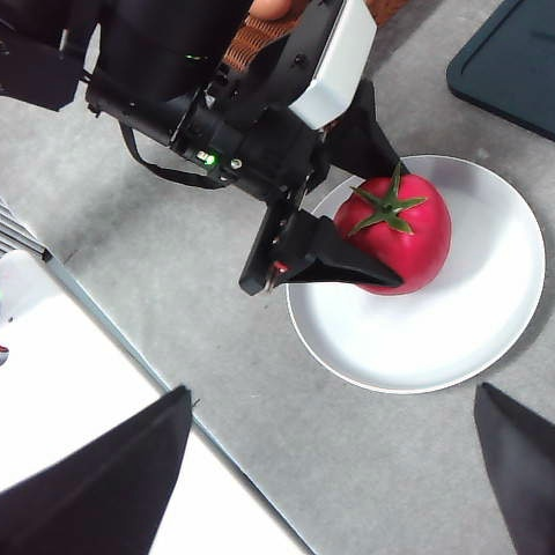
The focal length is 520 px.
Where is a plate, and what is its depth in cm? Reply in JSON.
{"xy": [428, 340], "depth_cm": 35.9}
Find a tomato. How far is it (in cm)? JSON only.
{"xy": [394, 219], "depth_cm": 31.5}
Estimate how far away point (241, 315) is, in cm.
42.3
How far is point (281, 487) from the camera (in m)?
0.357
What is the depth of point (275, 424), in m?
0.376
